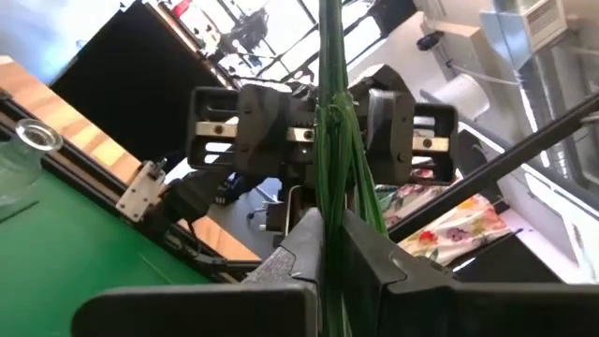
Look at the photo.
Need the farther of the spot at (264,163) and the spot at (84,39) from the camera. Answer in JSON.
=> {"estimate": "spot at (84,39)"}
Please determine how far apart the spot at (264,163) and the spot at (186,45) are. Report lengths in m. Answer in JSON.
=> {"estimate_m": 1.666}
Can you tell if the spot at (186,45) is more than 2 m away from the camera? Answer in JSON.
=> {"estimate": false}
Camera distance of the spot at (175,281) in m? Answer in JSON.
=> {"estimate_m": 0.603}
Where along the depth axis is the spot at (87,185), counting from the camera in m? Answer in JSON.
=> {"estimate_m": 0.548}
